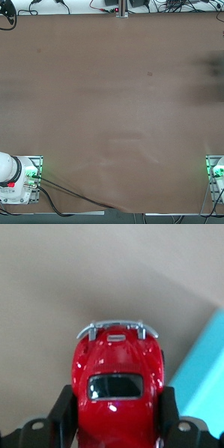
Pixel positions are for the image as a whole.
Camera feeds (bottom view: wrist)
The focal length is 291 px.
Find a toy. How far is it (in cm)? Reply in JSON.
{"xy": [117, 406], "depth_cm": 12.2}
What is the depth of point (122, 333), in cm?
14.0
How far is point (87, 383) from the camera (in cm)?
12.5
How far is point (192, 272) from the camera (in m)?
0.358
